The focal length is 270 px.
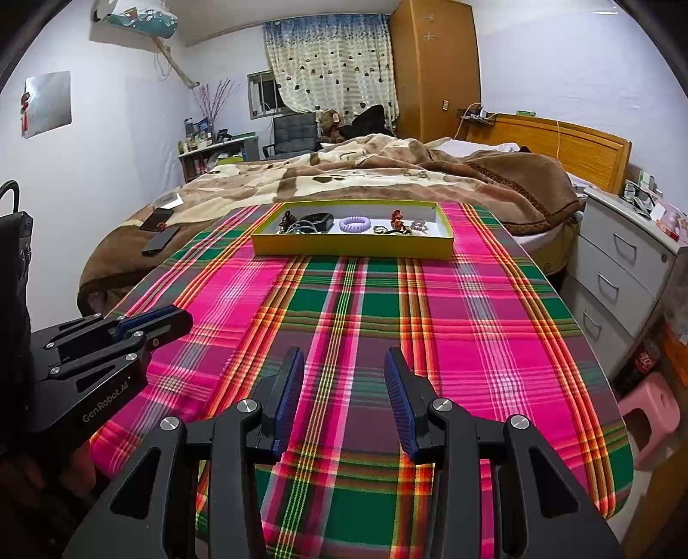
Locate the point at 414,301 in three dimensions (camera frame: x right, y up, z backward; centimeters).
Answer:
(7.5, -1.3, -26.7)

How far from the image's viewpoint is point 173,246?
0.61 meters

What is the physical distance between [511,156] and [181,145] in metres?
2.73

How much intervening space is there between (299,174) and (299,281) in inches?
35.53

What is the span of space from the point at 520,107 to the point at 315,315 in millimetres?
1920

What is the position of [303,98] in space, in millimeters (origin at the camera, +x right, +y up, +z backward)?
(-395, 1933, -2172)

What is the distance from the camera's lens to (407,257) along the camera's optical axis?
0.34 m

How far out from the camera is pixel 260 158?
2.35m

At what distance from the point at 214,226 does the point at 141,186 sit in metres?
1.78

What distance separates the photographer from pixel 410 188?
2.704ft

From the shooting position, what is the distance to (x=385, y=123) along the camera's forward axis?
7.705ft

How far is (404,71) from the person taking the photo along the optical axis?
1746 mm

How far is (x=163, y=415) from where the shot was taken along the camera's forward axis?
0.529 feet

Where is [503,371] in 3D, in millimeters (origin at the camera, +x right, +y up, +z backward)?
(134, -69, -182)

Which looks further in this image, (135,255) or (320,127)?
(320,127)

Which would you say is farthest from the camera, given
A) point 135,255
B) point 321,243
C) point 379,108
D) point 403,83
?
point 379,108

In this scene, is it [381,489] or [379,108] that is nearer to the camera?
[381,489]

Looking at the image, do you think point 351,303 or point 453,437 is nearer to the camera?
point 453,437

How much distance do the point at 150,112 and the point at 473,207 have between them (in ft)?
8.25

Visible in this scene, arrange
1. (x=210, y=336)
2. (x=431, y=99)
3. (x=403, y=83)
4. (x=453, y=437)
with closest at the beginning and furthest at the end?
(x=453, y=437) → (x=210, y=336) → (x=431, y=99) → (x=403, y=83)

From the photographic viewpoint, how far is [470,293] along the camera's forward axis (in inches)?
10.65

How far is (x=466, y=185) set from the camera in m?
0.88

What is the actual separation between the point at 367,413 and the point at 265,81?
3103mm
